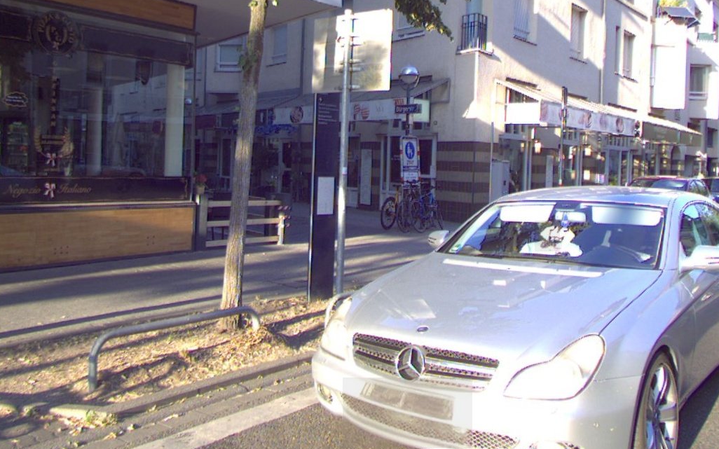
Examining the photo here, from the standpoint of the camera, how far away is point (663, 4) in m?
28.7

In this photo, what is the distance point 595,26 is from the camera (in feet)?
76.1

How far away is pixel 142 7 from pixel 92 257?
3415mm

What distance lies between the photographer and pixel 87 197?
354 inches

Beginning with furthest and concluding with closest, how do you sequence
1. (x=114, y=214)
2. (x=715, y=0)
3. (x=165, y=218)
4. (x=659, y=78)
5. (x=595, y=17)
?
(x=715, y=0) > (x=659, y=78) > (x=595, y=17) > (x=165, y=218) > (x=114, y=214)

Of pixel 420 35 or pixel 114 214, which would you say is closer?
pixel 114 214

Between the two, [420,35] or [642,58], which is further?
[642,58]

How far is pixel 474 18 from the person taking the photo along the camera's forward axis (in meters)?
17.7

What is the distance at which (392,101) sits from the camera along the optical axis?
17.9m

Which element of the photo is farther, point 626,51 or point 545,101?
point 626,51

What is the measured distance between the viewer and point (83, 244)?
8978 mm

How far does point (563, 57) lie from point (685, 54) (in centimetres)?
1049

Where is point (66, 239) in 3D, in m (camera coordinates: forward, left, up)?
(8.77, 3.79, -0.19)

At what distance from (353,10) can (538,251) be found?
2.91 metres

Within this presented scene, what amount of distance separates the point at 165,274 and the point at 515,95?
13.4 meters

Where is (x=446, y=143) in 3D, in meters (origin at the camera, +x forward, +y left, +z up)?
(18.27, -2.24, 2.05)

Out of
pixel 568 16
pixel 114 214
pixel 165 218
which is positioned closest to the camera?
pixel 114 214

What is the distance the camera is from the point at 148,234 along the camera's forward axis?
9.80 metres

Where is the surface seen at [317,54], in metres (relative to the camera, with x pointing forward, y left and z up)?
(7.11, 0.44, 1.70)

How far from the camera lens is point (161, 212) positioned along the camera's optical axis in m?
9.93

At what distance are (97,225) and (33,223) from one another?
0.89 meters

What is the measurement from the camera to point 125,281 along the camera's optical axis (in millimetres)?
8032

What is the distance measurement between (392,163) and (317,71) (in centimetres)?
1344
